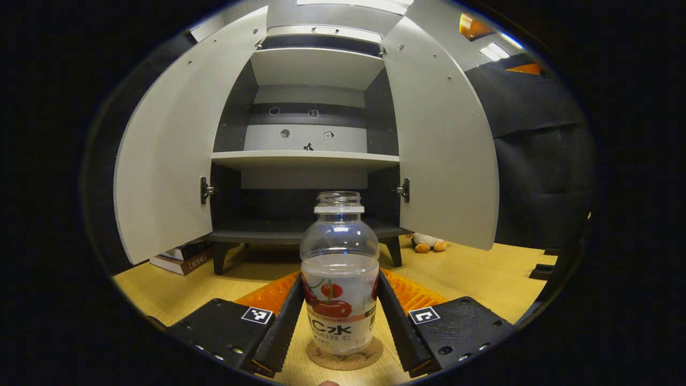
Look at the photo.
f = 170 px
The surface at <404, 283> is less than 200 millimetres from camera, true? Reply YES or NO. YES.
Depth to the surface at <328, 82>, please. Roughly 54.3 centimetres.
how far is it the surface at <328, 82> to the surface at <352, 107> Roughly 15.7 centimetres.
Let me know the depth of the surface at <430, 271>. Roughly 33.5 centimetres.
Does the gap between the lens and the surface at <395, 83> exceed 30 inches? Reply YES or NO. NO.
